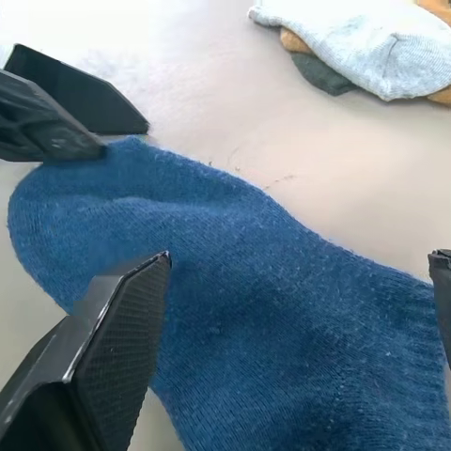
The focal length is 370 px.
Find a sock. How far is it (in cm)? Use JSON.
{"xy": [301, 345], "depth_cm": 10.9}
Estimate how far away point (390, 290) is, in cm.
12.0
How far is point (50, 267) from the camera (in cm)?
12.1
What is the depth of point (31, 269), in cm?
12.1
